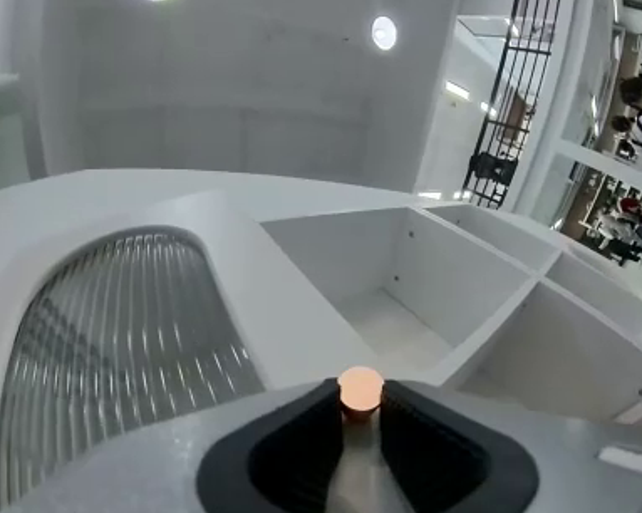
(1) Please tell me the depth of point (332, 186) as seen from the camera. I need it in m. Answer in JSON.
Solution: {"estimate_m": 1.60}
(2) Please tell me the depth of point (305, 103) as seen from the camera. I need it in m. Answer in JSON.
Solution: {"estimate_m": 4.17}
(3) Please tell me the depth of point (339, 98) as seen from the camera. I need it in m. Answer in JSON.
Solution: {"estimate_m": 4.30}
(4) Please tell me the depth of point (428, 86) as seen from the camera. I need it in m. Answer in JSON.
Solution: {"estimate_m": 4.24}
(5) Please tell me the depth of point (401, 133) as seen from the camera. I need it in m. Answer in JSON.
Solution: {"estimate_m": 4.80}
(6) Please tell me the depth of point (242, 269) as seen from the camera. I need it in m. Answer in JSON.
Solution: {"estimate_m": 0.19}
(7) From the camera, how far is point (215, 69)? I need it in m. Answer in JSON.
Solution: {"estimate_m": 3.35}
